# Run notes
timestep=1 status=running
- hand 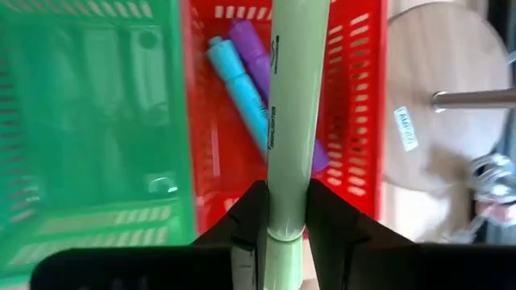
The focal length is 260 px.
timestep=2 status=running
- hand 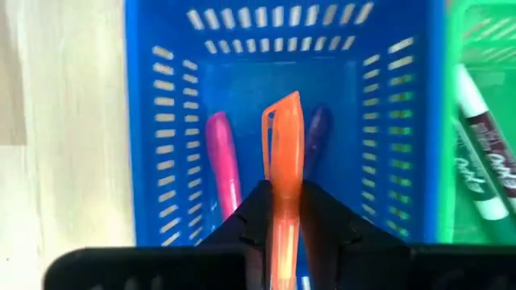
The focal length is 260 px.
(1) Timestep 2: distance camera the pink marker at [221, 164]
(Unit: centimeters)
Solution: 14.5
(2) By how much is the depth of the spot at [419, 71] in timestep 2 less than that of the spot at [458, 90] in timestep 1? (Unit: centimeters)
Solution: 9.5
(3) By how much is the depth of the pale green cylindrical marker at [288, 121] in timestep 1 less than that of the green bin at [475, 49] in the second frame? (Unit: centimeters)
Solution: 3.6
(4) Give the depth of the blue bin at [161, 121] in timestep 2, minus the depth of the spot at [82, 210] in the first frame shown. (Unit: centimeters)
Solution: -6.3
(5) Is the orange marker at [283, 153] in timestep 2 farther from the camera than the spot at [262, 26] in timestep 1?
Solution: No
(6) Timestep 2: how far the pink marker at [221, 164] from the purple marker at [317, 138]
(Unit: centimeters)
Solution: 5.4
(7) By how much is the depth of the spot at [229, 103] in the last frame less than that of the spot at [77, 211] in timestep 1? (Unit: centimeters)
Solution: 2.5
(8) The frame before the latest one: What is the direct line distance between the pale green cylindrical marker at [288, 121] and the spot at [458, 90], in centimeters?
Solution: 17.6
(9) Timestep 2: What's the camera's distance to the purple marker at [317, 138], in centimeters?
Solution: 14.4
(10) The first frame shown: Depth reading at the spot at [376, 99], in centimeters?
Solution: 15.4
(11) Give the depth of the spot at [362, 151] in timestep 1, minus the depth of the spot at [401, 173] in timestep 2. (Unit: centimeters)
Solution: 5.7
